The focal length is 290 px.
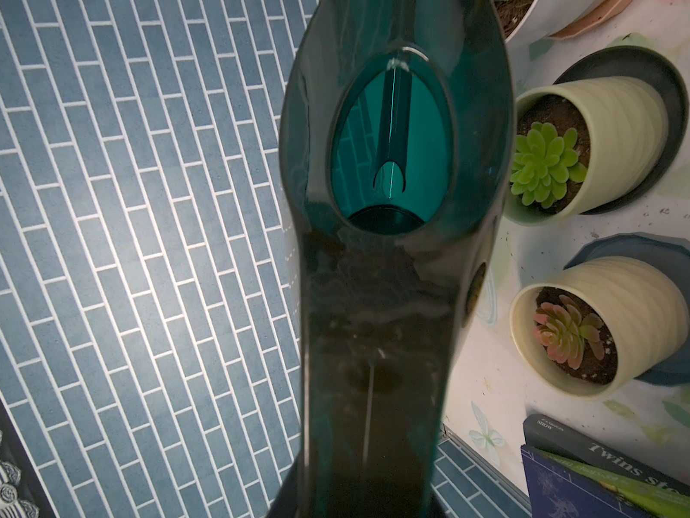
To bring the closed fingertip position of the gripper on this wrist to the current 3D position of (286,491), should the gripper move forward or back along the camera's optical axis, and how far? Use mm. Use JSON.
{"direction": "back", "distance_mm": 28}

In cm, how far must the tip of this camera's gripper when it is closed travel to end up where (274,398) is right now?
62.2

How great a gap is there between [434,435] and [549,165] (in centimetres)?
25.1

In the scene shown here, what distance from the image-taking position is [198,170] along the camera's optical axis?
616 mm

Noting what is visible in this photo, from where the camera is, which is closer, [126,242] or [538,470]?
[538,470]

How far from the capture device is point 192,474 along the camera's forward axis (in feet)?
1.960

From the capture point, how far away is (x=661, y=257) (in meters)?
0.240

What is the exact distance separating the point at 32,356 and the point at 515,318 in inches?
31.04

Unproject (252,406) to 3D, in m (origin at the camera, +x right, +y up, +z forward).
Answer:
(-0.203, -0.305, 0.631)

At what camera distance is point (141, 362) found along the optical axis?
0.577 metres

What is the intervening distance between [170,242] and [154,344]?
0.193m

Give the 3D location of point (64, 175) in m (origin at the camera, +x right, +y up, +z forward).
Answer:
(-0.507, 0.140, 0.556)

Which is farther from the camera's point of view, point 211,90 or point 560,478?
point 211,90

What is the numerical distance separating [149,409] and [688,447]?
795mm

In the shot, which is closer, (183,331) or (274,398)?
(183,331)

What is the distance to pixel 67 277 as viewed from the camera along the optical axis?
549mm

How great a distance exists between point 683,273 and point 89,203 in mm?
829

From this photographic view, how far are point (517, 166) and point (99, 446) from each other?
2.661ft

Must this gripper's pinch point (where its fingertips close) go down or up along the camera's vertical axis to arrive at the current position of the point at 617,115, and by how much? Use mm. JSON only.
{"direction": "up", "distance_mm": 151}

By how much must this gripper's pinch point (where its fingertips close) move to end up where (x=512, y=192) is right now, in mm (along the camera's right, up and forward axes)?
(153, 113, 176)

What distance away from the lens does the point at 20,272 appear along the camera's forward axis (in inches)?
20.89

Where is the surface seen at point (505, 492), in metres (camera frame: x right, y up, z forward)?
(0.332, -0.451, 0.559)

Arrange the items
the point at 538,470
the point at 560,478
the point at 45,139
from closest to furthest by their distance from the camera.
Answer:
the point at 560,478, the point at 538,470, the point at 45,139

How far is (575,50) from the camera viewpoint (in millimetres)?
276

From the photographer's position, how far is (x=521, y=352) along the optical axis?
296 mm

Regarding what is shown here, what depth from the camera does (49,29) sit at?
55.3cm

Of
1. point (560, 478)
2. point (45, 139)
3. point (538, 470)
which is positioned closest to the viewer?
point (560, 478)
